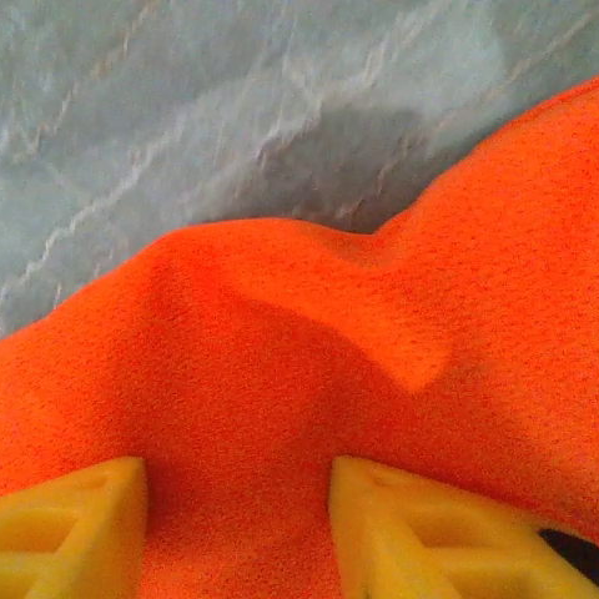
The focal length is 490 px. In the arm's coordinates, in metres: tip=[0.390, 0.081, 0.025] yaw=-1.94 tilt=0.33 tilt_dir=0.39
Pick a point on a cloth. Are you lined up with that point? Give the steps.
Cloth: pixel (270, 350)
Going straight down, the gripper lands at: (239, 478)
Gap right in the image ≈ 0.006 m
Gap up in the image ≈ 0.027 m
Image right, in the arm's axes = (cos(yaw), sin(yaw)) = (cos(-1.94), sin(-1.94)) = (-0.361, -0.933)
Image up, in the arm's axes = (-sin(yaw), cos(yaw)) = (0.933, -0.361)
Move = gap right · image right + gap up · image up = 0.006 · (-0.361, -0.933) + 0.027 · (0.933, -0.361) = (0.023, -0.015) m
Goal = tip + move = (0.390, 0.081) + (0.023, -0.015) = (0.413, 0.066) m
Length of the move = √(0.023² + (-0.015)²) = 0.027 m
Lined up (within 0.02 m)? 0.027 ≥ 0.02, so no
